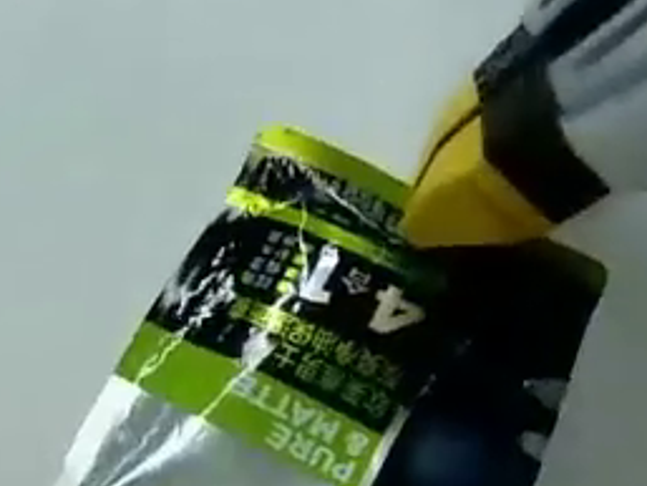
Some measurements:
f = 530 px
> Which of pixel (310,298) and pixel (555,124) is at the front, depth-wise?
pixel (555,124)
> Which of the green-and-silver soft pouch near (280,401) and pixel (212,205) is at the front, depth-wise?
green-and-silver soft pouch near (280,401)
> Which of pixel (305,454) and pixel (39,169) is at the front, depth-wise?
pixel (305,454)
